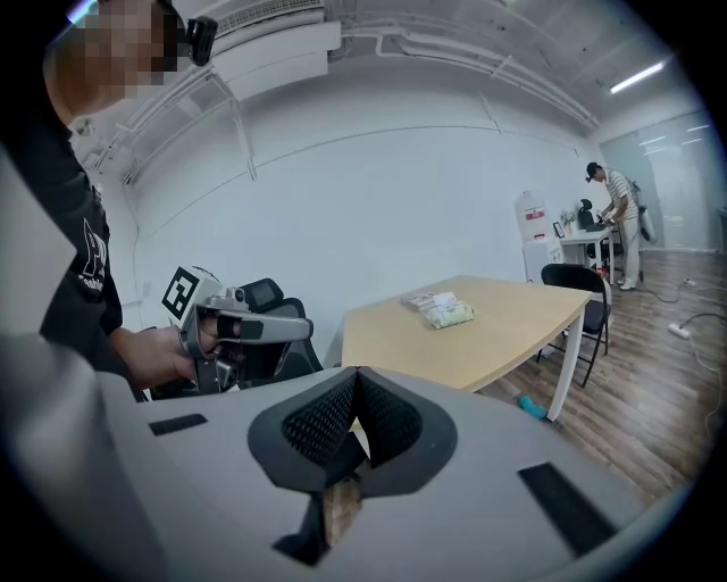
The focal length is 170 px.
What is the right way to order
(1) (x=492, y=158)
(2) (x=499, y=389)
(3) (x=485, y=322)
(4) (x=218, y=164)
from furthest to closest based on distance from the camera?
1. (1) (x=492, y=158)
2. (4) (x=218, y=164)
3. (2) (x=499, y=389)
4. (3) (x=485, y=322)

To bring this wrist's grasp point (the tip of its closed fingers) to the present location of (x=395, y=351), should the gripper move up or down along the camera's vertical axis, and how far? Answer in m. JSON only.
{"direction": "down", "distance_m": 0.183}

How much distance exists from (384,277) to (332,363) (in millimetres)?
844

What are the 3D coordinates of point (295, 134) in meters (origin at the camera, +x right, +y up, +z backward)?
(-0.570, 1.323, -1.160)

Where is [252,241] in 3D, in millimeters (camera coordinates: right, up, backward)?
(-881, 361, -1241)

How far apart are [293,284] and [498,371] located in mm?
1319

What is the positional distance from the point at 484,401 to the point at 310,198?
4.794ft

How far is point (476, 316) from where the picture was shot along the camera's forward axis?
61.9 centimetres

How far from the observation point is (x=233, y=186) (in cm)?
117.2

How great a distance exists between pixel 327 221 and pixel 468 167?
56.15 inches

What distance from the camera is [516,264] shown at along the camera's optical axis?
141.5cm

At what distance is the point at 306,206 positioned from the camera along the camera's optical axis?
124.0 centimetres

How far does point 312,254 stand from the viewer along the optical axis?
1.284 meters

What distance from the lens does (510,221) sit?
1.367 metres

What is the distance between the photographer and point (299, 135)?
1164 mm

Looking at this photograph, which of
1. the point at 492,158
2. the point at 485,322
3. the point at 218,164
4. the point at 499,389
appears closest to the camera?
the point at 485,322

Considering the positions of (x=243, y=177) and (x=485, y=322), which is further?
(x=243, y=177)

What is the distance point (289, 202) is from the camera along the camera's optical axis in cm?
122.7

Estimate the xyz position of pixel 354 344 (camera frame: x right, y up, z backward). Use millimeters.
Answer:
(-27, -260, -730)

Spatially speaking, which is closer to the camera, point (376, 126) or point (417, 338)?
point (417, 338)

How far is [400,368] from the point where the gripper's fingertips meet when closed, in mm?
441

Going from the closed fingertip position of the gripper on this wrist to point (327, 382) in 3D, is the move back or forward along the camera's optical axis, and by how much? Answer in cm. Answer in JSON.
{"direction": "back", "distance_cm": 1.8}

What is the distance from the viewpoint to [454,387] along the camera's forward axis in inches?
13.39

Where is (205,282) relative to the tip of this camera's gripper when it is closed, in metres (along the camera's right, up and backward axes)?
(-0.168, 0.057, -0.047)

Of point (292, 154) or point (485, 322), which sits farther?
point (292, 154)

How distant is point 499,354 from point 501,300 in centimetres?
40.3

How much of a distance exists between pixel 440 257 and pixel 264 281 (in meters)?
1.309
